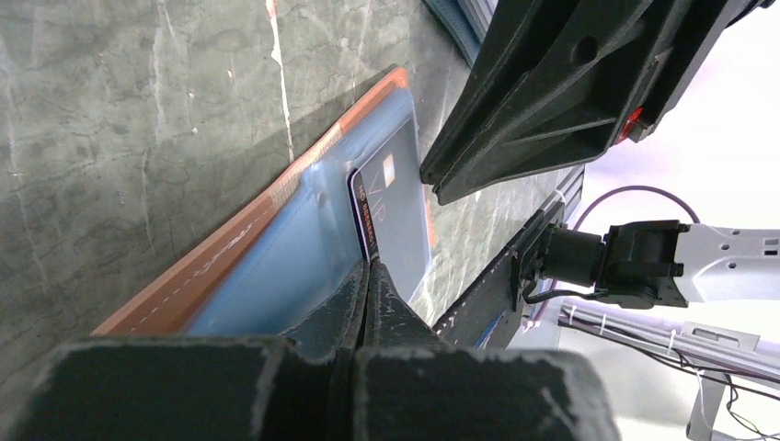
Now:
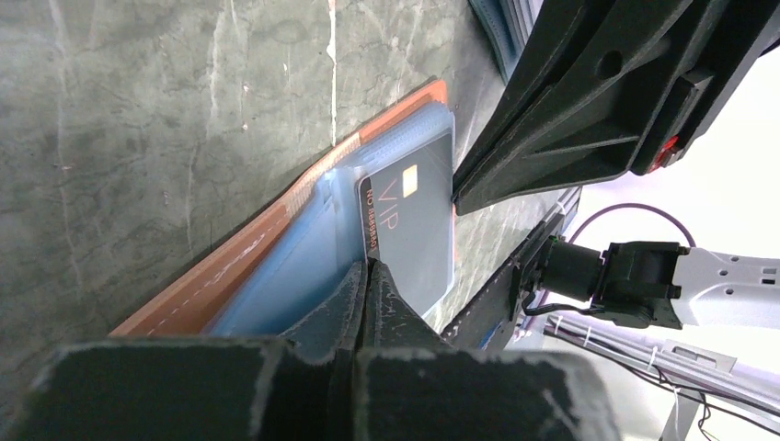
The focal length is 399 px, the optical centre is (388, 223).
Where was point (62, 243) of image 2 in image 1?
[23, 241]
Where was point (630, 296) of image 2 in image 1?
[632, 277]
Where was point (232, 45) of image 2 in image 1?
[172, 57]
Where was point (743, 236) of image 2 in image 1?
[753, 210]
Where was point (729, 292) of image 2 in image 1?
[732, 266]
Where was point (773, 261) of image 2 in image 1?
[774, 232]
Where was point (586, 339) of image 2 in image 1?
[602, 327]
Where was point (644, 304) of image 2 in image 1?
[647, 284]
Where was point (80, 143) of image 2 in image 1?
[32, 152]
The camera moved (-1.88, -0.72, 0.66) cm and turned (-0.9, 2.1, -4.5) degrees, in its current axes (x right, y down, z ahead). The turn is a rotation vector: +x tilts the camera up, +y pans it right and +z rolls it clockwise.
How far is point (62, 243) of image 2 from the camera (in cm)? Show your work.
Same point in image 1: (23, 241)
Lens distortion: small
Corrected for the turn = (23, 241) rotated by (0.9, -2.1, 4.5) degrees = (-5, 205)
Shift in x = -5 - 62 = -67 px
Pixels from centre = -5 - 388 = -393 px
Depth = (focal length * move right - pixels from centre * move ahead) / shift = (399 * (-1.88) - (-393) * 0.66) / (-67) = (-750.12 - (-259.38)) / (-67) = -490.74 / (-67) = 7.3 cm
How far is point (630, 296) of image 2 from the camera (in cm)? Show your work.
Same point in image 1: (632, 277)
Lens distortion: small
Corrected for the turn = (632, 277) rotated by (0.9, -2.1, 4.5) degrees = (607, 288)
Shift in x = 607 - 630 = -23 px
Pixels from centre = 607 - 388 = 219 px
Depth = (focal length * move right - pixels from centre * move ahead) / shift = (399 * (-1.88) - 219 * 0.66) / (-23) = (-750.12 - 144.54) / (-23) = -894.66 / (-23) = 38.9 cm
